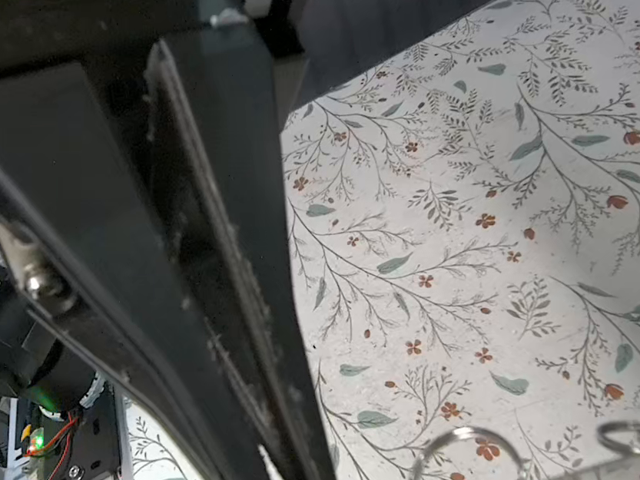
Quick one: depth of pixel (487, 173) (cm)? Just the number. 51.7
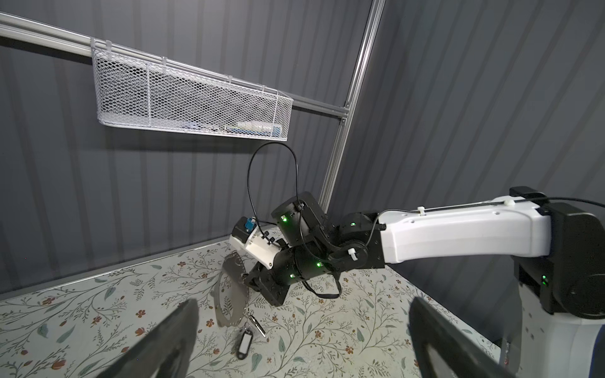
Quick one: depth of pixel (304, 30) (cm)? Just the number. 63.8
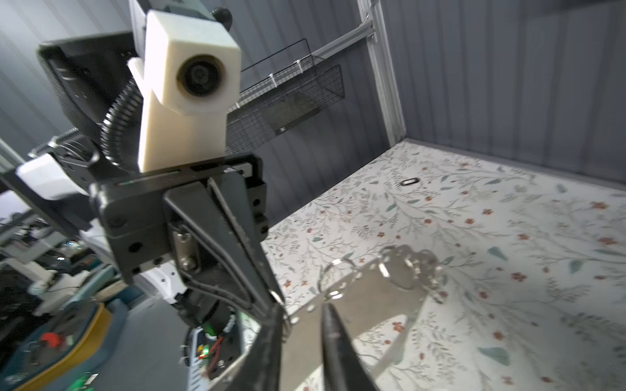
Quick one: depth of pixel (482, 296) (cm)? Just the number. 34.5
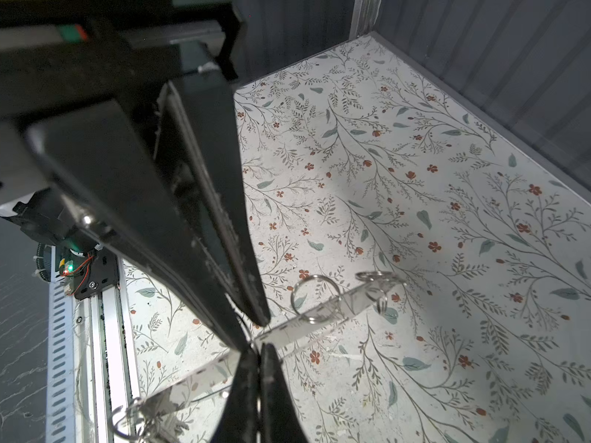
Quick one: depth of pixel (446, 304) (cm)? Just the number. 37.6
